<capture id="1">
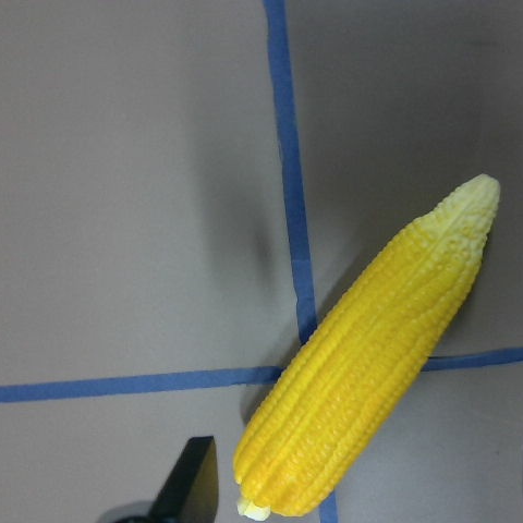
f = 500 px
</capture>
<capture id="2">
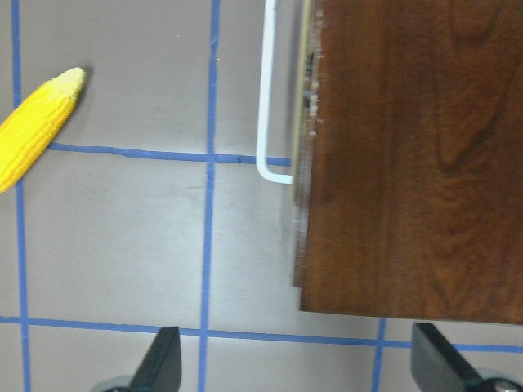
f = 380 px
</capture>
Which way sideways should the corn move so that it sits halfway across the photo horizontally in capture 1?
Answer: Left.
